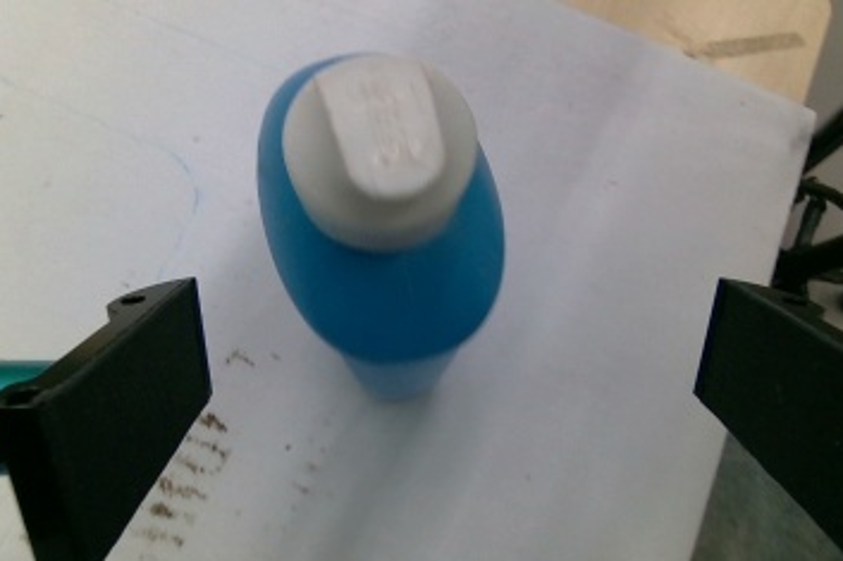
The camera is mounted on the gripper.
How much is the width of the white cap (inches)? around 1.2 in
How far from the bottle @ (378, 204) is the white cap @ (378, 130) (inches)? around 0.4 in
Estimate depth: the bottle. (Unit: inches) around 3.0 in
